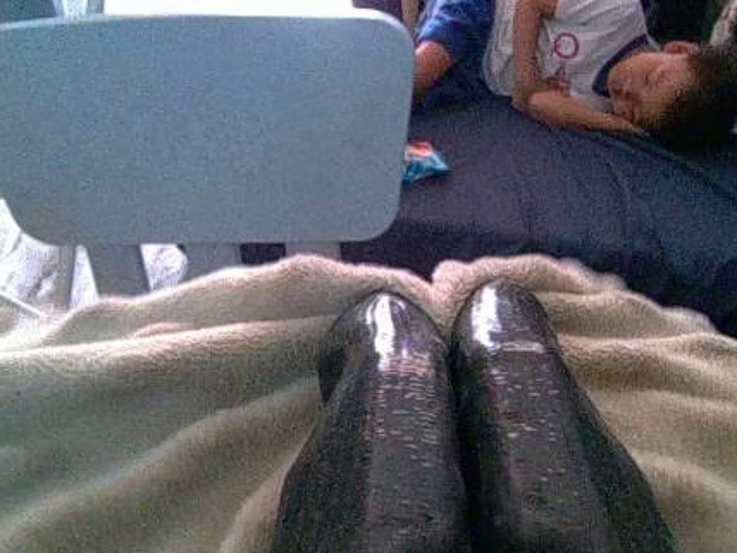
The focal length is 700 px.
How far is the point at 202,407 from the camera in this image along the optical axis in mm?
108

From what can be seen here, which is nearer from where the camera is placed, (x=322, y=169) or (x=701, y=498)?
(x=701, y=498)

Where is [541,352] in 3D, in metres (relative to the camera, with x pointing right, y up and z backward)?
(0.020, -0.009, -0.080)

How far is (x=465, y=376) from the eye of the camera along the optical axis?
0.078m

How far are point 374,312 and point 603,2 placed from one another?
1.171 m

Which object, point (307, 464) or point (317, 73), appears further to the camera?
point (317, 73)

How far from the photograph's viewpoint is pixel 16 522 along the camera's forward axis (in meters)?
0.099

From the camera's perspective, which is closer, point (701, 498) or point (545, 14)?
point (701, 498)

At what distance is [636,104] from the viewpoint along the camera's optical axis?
1.078 metres

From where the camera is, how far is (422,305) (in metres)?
0.105

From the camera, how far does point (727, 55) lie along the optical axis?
1035mm

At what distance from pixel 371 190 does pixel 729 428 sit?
0.434m

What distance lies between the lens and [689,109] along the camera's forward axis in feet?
3.348

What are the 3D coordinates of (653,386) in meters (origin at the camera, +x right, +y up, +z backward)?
(0.047, -0.018, -0.113)

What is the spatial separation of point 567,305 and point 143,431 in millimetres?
74

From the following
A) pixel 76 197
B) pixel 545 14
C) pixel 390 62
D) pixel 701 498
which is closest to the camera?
pixel 701 498

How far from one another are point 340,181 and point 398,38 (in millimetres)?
112

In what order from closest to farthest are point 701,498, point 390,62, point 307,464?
point 307,464, point 701,498, point 390,62

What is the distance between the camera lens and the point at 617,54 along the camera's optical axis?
112.4cm

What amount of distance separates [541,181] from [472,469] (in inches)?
39.64

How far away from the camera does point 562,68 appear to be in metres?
1.156

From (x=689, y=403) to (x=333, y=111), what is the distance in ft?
1.398

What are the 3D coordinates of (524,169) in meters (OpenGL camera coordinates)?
(0.238, 0.162, -1.057)
